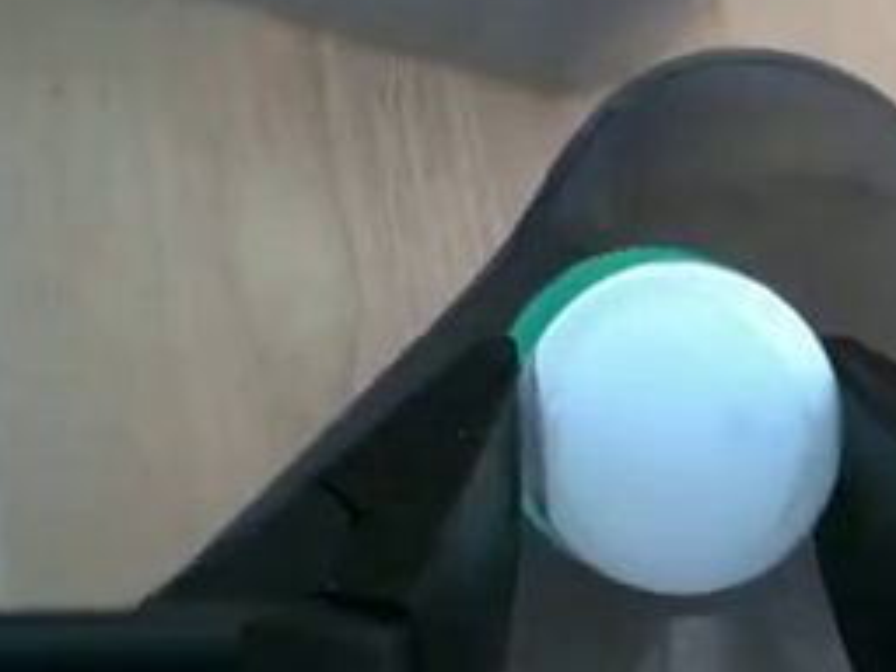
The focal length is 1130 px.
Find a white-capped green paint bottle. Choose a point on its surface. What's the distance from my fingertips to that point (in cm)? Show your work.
Where the fingertips would meet: pixel (657, 375), depth ≈ 10.9 cm
White-capped green paint bottle: pixel (677, 386), depth ≈ 9.0 cm
Forward = object depth − fingertip depth = 9.0 − 10.9 = -1.9 cm
Right of the fingertips ≈ 0.0 cm
Down from the fingertips ≈ -0.2 cm
Total distance = √(forward² + right² + down²) = √((-1.9)² + 0.0² + (-0.2)²) = 1.9 cm
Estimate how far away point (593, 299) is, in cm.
9.3
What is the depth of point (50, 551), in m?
0.189
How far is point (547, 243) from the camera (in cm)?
19.3
